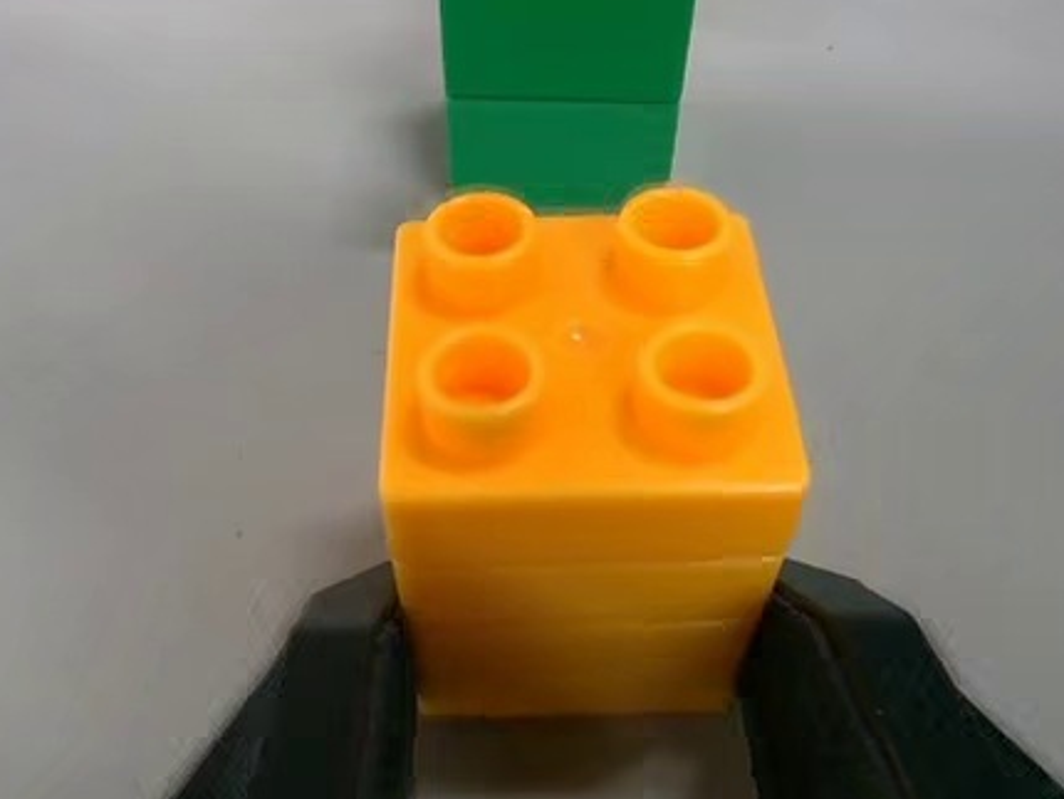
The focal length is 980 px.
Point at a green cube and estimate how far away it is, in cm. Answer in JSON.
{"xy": [543, 21], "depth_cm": 11.7}
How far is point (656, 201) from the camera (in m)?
0.09
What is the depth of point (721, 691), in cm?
9.6
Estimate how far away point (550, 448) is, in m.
0.08
